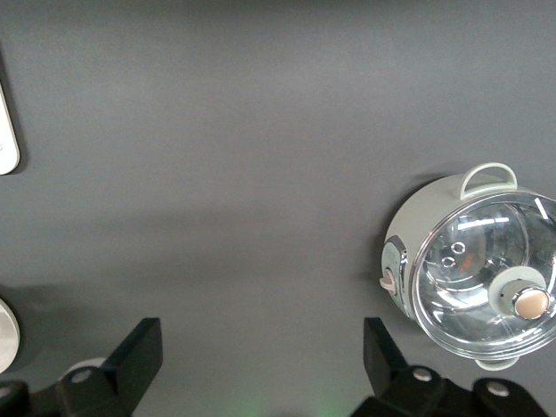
If you stretched a string from point (199,202) straight to point (476,400), how long would it be?
A: 50.0 cm B: 140.3 cm C: 83.8 cm D: 234.9 cm
=> A
If you stretched a string from point (453,94) straight to point (471,365), how long would it be?
A: 49.8 cm B: 29.2 cm C: 144.4 cm D: 84.8 cm
=> A
If you stretched a string from point (163,195) straight to point (391,242), how long would it be?
A: 19.0 cm B: 36.3 cm C: 9.9 cm
=> B
Point (199,202) is less than 110 cm from camera, true?
A: No B: Yes
=> B
Need depth of point (163,195) from the camera.
A: 115.6 cm B: 26.5 cm C: 55.4 cm D: 12.7 cm
=> C
quick q: point (476,400) under 20 cm from the cam?
A: Yes B: No
=> A
depth of point (78,203)
A: 81.4 cm B: 174.0 cm C: 119.1 cm D: 55.7 cm
=> D
Which one's nearer, point (391,242) or point (471,365)?
A: point (471,365) B: point (391,242)
=> B
